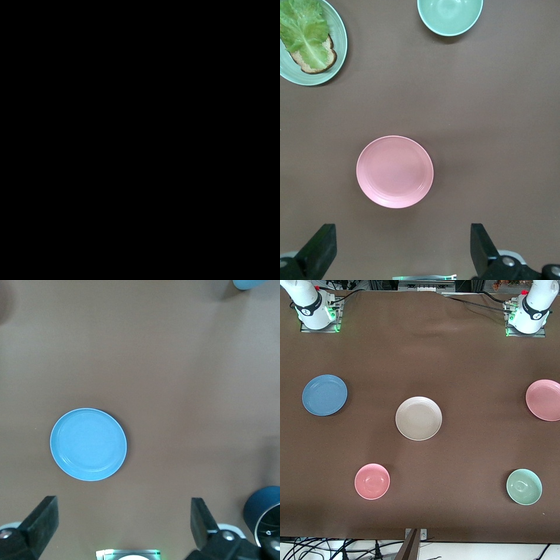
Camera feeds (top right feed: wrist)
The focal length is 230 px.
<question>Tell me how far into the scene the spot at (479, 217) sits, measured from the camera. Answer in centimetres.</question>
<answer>63.2 cm</answer>
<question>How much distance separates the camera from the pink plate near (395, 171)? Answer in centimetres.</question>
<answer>60.6 cm</answer>
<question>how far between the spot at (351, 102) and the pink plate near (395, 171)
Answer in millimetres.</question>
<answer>209 mm</answer>
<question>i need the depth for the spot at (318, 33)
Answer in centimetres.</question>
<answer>51.4 cm</answer>
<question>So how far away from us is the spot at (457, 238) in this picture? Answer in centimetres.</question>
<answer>64.9 cm</answer>
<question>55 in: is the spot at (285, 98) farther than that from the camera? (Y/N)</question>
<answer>N</answer>
